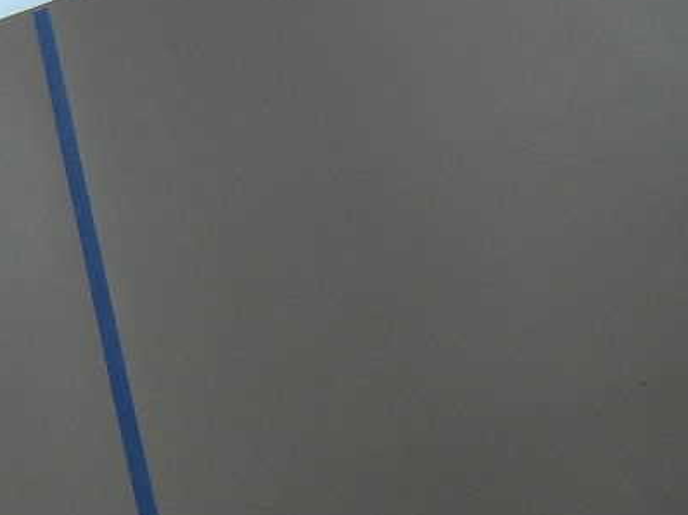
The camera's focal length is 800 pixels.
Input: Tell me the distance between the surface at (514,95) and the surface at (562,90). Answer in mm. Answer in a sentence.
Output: A straight line from the surface at (514,95) to the surface at (562,90) would be 27 mm long.
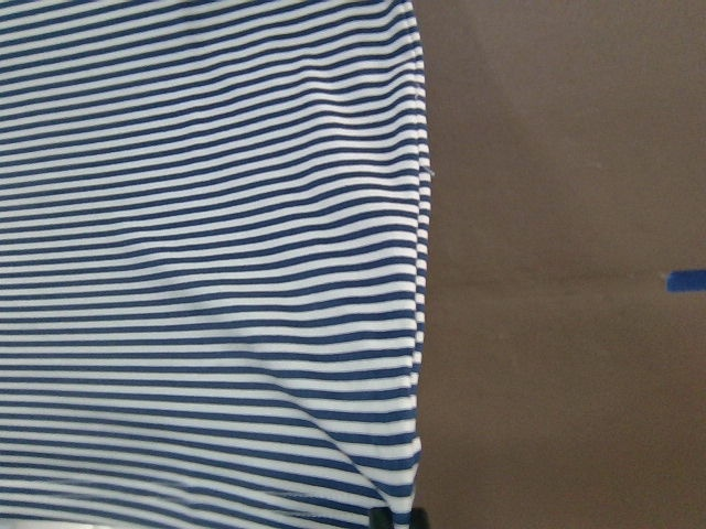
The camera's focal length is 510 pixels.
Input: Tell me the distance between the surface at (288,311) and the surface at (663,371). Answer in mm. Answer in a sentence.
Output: A straight line from the surface at (288,311) to the surface at (663,371) would be 175 mm long.
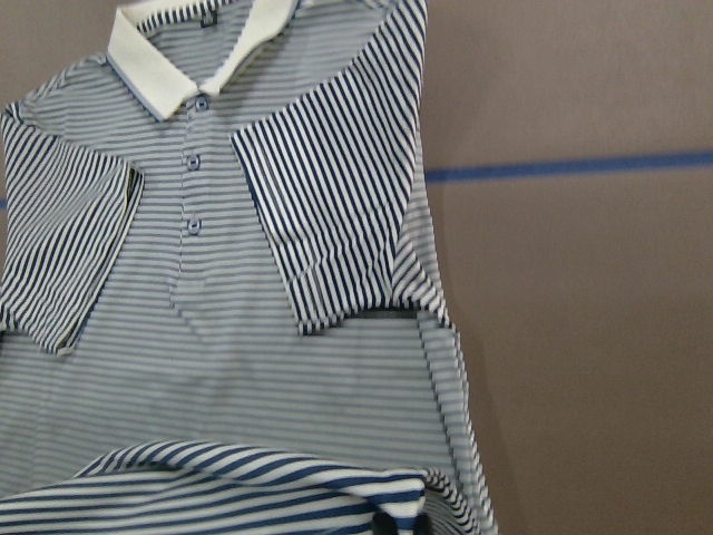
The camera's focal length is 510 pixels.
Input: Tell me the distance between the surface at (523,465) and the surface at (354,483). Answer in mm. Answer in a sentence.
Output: A straight line from the surface at (523,465) to the surface at (354,483) would be 167 mm long.
